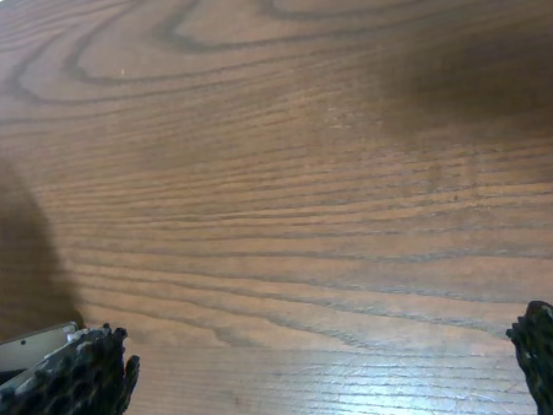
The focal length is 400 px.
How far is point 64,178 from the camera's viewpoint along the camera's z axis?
37.2 cm

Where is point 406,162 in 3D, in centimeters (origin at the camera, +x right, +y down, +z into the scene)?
(7.9, -2.7, 23.6)

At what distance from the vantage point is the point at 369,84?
9.85 inches

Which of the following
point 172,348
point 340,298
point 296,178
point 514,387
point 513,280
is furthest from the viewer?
point 172,348

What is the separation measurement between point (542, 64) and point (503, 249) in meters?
0.104

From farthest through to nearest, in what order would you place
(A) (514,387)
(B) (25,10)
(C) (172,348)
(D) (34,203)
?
(B) (25,10) → (D) (34,203) → (C) (172,348) → (A) (514,387)

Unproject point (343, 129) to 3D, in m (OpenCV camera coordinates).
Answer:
(0.044, -0.050, 0.255)

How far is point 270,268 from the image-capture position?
0.271 m

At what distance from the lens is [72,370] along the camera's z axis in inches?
3.25

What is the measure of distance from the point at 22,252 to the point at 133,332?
6.02 inches

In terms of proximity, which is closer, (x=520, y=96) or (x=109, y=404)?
(x=109, y=404)

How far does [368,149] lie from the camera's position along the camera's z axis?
9.73 inches

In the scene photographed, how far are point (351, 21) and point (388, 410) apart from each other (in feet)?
0.803

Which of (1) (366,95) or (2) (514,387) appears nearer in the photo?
(2) (514,387)

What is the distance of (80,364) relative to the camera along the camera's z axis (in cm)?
8.5

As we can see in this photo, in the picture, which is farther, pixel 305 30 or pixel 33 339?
pixel 33 339

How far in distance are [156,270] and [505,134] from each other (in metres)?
0.259

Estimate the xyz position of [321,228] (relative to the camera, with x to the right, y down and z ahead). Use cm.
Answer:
(3.0, 1.4, 25.7)

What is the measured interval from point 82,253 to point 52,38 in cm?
21.4

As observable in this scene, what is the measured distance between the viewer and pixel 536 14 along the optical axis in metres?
0.210

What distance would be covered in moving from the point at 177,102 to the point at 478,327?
0.264 metres

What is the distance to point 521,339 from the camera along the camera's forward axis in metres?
0.083

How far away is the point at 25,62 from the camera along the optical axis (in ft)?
1.354
